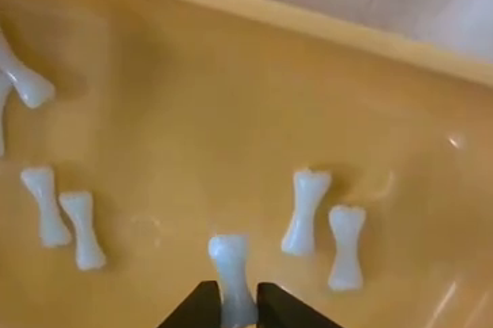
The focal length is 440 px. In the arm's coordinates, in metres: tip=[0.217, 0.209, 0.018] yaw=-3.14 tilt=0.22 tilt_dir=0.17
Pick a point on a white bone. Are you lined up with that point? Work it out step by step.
White bone: pixel (232, 302)
Spot straight below the gripper: (249, 262)
Error right in the picture ≈ -0.001 m
Error up in the picture ≈ 0.005 m, after correcting for the viewing angle (in raw pixels, the point is below the landing spot)
Picture right, in the arm's axes = (cos(yaw), sin(yaw)) = (cos(-3.14), sin(-3.14)) = (-1.000, -0.002)
Picture up, in the arm's axes = (-sin(yaw), cos(yaw)) = (0.002, -1.000)
Move = error right × picture right + error up × picture up = -0.001 × (-1.000, -0.002) + 0.005 × (0.002, -1.000) = (0.001, -0.005) m
Goal = tip + move = (0.217, 0.209) + (0.001, -0.005) = (0.218, 0.204) m
Length of the move = √(0.001² + (-0.005)²) = 0.005 m
Lined up (within 0.02 m)? 0.005 < 0.02, so yes
